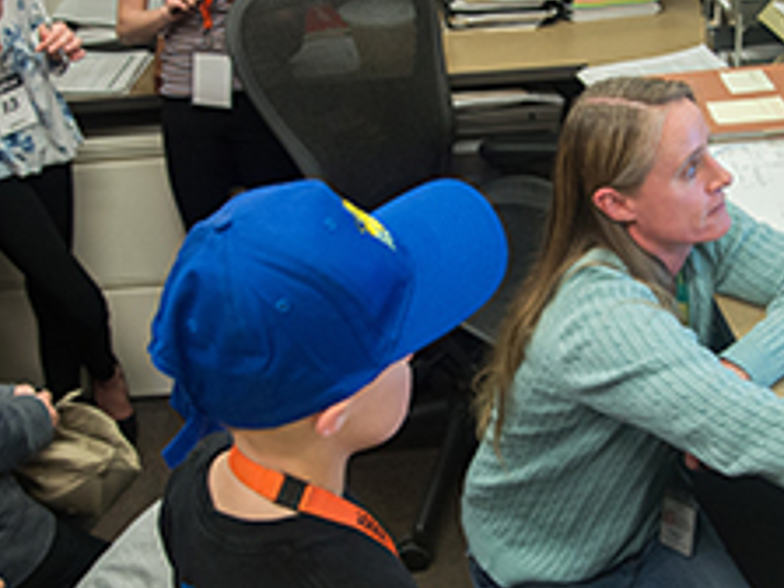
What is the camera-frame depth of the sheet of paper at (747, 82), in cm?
193.8
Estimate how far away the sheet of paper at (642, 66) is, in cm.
234.2
